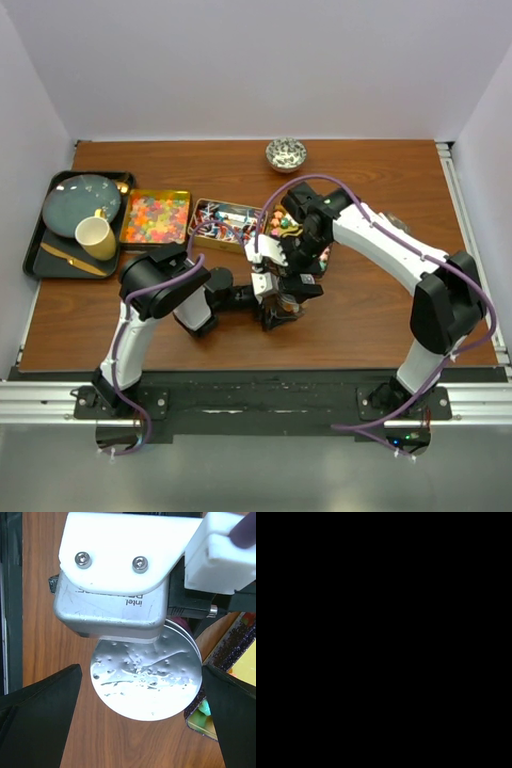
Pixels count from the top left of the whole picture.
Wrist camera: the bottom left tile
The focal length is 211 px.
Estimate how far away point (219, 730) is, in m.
0.12
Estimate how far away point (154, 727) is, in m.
0.30
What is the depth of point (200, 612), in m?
0.08
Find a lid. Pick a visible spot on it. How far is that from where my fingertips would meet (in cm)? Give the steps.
Where the fingertips would meet: at (140, 668), depth ≈ 14.9 cm
Lid: at (146, 682), depth ≈ 16.0 cm
Ahead = object depth − fingertip depth = 16.0 − 14.9 = 1.1 cm
Right of the fingertips ≈ 0.4 cm
Down from the fingertips ≈ 1.2 cm
Distance = √(ahead² + right² + down²) = √(1.1² + 0.4² + 1.2²) = 1.7 cm
